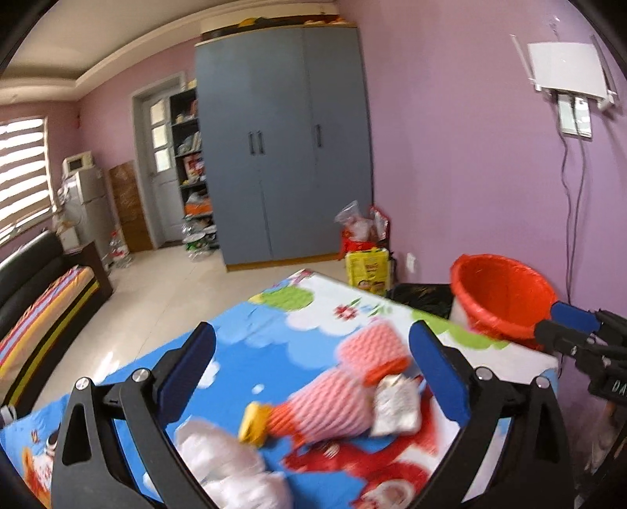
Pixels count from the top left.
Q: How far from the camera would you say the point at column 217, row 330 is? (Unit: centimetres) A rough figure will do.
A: 40
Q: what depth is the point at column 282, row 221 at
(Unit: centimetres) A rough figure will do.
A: 176
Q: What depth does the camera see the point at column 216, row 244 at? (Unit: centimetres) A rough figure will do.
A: 234
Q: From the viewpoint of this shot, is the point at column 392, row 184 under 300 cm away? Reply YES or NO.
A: YES.
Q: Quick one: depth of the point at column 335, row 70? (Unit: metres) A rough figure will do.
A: 1.31
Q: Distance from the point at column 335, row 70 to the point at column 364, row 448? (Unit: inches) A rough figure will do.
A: 74
